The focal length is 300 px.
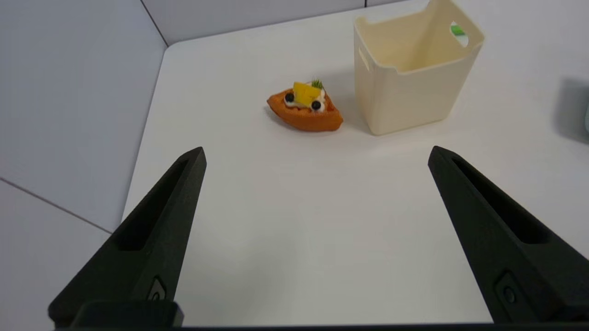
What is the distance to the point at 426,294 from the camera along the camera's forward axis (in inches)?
11.58

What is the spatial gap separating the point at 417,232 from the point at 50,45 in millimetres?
456

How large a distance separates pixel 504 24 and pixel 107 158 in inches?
25.52

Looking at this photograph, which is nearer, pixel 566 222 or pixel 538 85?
pixel 566 222

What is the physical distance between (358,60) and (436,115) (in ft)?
0.417

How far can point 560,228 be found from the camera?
1.013ft

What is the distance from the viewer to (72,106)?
345 millimetres

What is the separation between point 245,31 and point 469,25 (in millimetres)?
412

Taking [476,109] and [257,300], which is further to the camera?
[476,109]

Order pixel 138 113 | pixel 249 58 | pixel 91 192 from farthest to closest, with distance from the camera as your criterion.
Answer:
1. pixel 249 58
2. pixel 138 113
3. pixel 91 192

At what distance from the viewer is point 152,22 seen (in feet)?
1.821

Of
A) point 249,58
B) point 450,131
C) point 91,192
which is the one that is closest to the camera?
point 91,192

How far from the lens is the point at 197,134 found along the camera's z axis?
18.13 inches

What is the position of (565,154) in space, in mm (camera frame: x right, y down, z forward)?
(320, -18, 353)

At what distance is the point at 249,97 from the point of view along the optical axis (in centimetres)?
48.7

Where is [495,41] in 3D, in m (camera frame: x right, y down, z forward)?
(0.316, -0.206, 0.472)

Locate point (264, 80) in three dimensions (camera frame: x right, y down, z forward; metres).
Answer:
(-0.059, -0.151, 0.502)

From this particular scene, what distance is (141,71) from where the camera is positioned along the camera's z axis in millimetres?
497

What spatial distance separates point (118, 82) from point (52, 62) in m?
0.109

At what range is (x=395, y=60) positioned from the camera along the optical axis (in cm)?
41.7

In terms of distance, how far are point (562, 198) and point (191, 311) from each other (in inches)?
16.76

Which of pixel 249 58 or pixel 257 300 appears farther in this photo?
pixel 249 58

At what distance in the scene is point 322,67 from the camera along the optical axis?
1.634 feet
